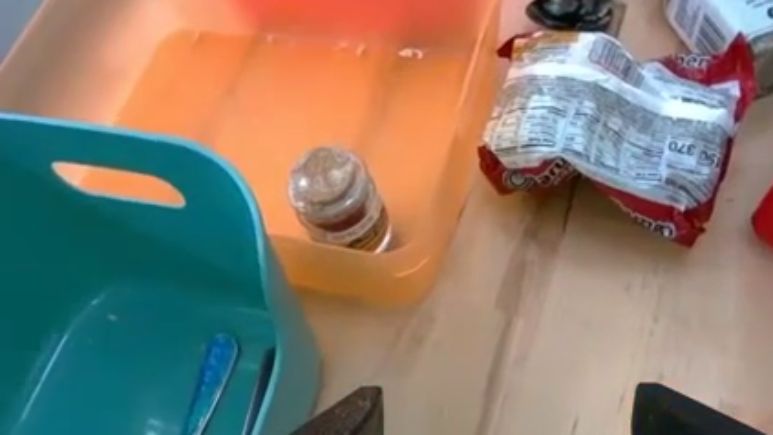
Do the fingers need to come up or go down in the wrist cam's view to aim at the orange bin located at (306, 99)?

up

What's the approach-axis offset to the small spice jar located at (337, 196) from the fingertips (metres)? Number only.

0.171

If the hand keeps moving straight where it points, how far until the fingertips are level with the green bin located at (31, 339) (metres)? Number only.

0.188

how far in front of the tool tip is the orange bin located at (306, 99), along the approach
I need it in metres. Number only.

0.291

what in-plane offset gets the end effector aligned with the small spice jar located at (337, 196) in the wrist cam view
I need it in metres. Number only. Count right and up as positive.

(-0.064, 0.010)

